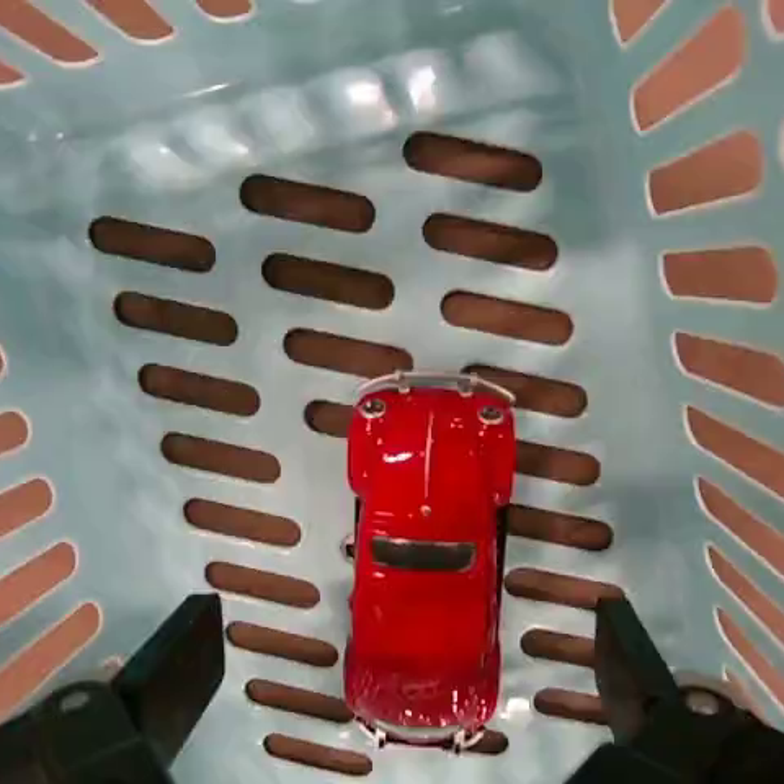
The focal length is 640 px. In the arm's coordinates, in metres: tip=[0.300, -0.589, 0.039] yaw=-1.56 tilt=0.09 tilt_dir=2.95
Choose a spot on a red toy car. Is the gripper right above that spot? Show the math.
Red toy car: at (430, 557)
Where the gripper would land: (413, 606)
Offset right in the image ≈ 0.004 m
Offset up in the image ≈ 0.014 m
Image right, in the arm's axes = (cos(yaw), sin(yaw)) = (cos(-1.56), sin(-1.56)) = (0.011, -1.000)
Image up, in the arm's axes = (-sin(yaw), cos(yaw)) = (1.000, 0.011)
Move = offset right × image right + offset up × image up = 0.004 × (0.011, -1.000) + 0.014 × (1.000, 0.011) = (0.014, -0.004) m
Goal = tip + move = (0.300, -0.589) + (0.014, -0.004) = (0.314, -0.593) m
Distance to move = √(0.014² + (-0.004)²) = 0.015 m
Lined up (within 0.02 m)? 0.015 < 0.02, so yes
